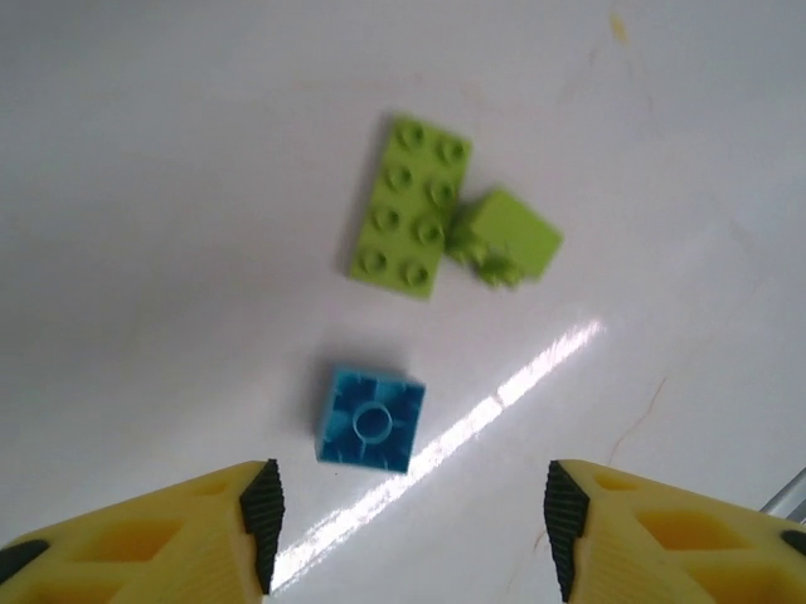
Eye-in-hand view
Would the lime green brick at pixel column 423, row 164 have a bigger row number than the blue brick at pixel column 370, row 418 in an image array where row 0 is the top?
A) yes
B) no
B)
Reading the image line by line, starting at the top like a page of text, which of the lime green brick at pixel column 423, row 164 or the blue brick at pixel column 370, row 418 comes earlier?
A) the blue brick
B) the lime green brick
B)
